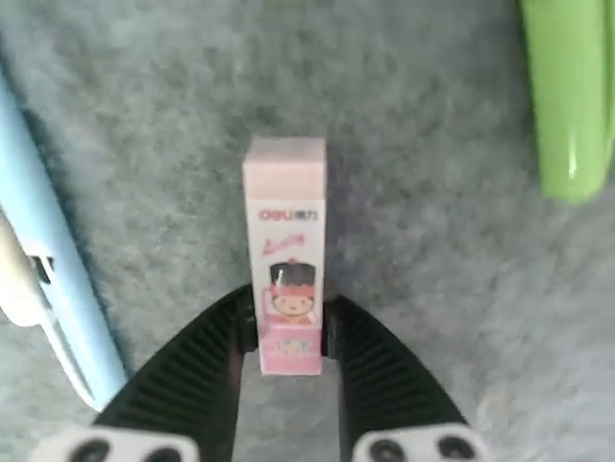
I'm trying to tell which is farther from the camera, the blue pen at pixel (42, 242) or pixel (544, 16). -> blue pen at pixel (42, 242)
What is the distance between the blue pen at pixel (42, 242) and the pink eraser at pixel (285, 249), measured point to point? Give it in cm. No need to be exact. Number only. -> 6
Pixel (593, 383) is it farther from camera than pixel (262, 289)? -> yes
Give me the depth of pixel (67, 29). Give it in cm. No need to be exact. Number only. -> 9
how far away is the pink eraser at pixel (285, 249) from the camera in this shot
Give it in cm. No need to be exact. Number only. -> 9
